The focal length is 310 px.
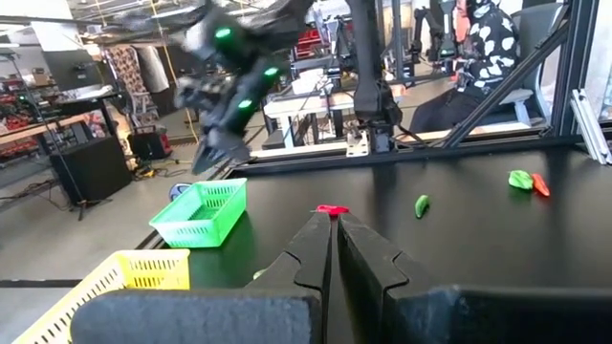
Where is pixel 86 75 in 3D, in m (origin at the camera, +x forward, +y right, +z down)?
(3.589, -2.595, -1.167)

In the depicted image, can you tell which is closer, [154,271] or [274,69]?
[154,271]

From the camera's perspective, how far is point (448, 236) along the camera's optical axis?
41.6cm

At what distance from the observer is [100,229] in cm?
260.2

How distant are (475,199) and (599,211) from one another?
147mm

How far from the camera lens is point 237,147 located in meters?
0.405

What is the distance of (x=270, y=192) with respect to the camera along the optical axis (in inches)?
25.29

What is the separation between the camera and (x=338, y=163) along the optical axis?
71.6cm

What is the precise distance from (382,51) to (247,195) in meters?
0.428

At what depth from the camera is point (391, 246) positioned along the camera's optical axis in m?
0.079

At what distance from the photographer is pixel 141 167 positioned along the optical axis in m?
3.828

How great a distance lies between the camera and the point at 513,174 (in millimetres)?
509

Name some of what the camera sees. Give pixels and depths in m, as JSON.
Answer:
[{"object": "table", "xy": [459, 229], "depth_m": 0.428}]

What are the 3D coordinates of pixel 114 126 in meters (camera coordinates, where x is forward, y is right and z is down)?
(3.751, -2.365, -0.586)

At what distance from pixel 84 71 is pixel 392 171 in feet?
13.817

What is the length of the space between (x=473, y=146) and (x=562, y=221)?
10.88 inches

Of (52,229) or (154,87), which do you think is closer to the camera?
(52,229)

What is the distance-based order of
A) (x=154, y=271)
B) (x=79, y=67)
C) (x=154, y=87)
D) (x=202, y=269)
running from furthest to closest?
(x=154, y=87) > (x=79, y=67) > (x=202, y=269) > (x=154, y=271)
